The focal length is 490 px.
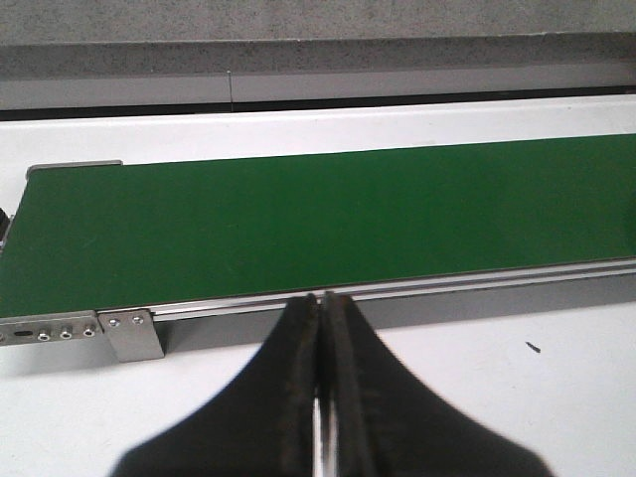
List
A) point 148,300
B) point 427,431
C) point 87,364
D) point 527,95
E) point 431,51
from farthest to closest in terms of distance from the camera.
point 527,95, point 431,51, point 87,364, point 148,300, point 427,431

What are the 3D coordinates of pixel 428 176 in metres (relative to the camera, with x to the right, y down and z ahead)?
(0.099, -0.036, 0.440)

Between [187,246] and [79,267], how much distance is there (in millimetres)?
77

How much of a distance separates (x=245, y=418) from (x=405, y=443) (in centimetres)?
2.1

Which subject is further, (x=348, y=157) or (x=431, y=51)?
(x=431, y=51)

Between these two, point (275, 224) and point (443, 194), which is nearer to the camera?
point (275, 224)

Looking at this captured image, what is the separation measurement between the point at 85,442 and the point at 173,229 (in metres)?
0.16

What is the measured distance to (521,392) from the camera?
380 mm

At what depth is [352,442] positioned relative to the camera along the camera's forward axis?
66 mm

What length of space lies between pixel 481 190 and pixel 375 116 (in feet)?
0.72

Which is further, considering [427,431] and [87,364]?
[87,364]

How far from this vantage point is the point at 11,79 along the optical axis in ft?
1.76

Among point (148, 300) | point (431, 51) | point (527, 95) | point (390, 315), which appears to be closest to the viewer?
point (148, 300)

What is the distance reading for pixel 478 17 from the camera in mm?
595

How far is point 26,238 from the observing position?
14.66 inches

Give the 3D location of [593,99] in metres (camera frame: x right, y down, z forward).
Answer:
(0.369, -0.156, 0.659)

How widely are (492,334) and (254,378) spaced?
37.7 cm

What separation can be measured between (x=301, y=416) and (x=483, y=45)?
588 mm

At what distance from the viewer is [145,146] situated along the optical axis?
0.55 metres

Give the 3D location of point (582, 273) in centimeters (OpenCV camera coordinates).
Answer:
(20.9, 4.5, 38.8)

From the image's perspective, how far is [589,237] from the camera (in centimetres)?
39.7

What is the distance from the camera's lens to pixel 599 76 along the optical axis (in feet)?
2.14

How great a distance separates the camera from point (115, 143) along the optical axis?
21.66 inches
